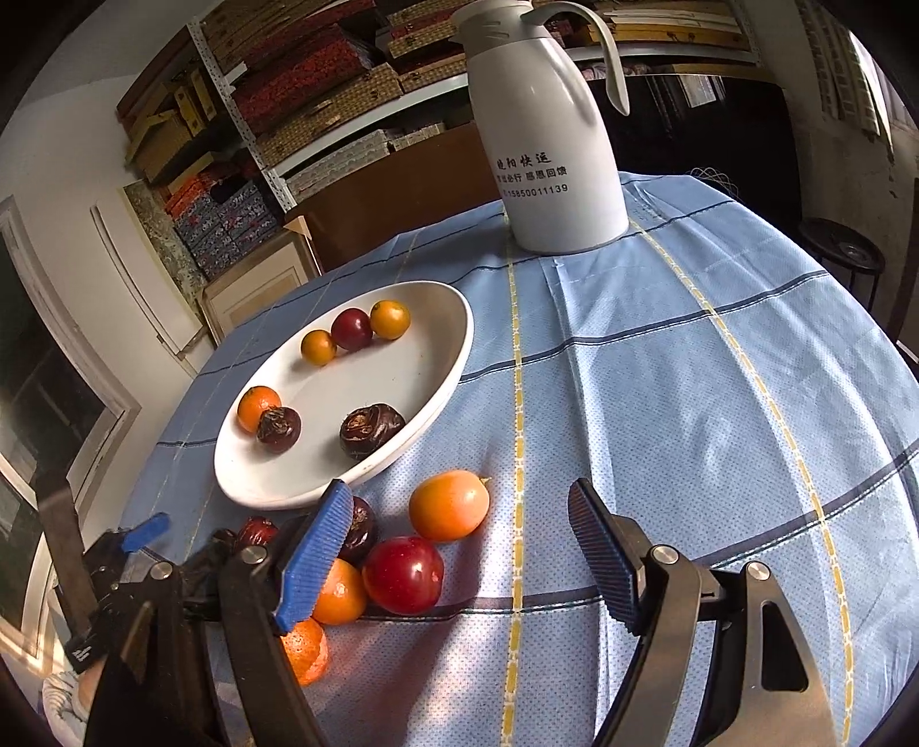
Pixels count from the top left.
What does the orange-yellow fruit at column 448, row 504 measure across?
40 mm
Depth to the white oval plate, please.
278 mm
Distance from camera: which is greater, the blue checked cloth or the white thermos jug?
the white thermos jug
